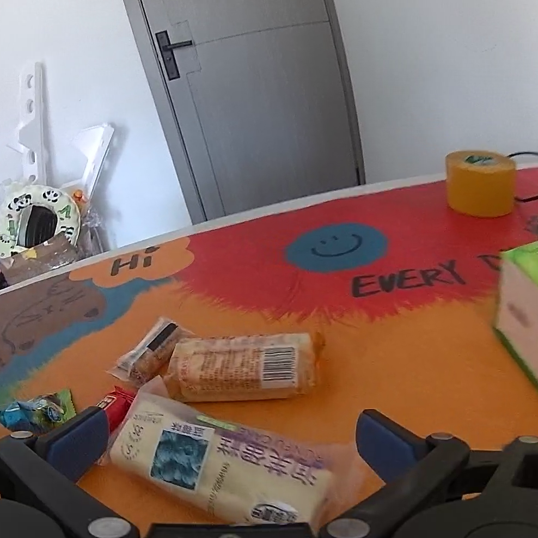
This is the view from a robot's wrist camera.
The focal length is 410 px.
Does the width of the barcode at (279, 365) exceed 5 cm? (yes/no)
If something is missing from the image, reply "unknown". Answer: no
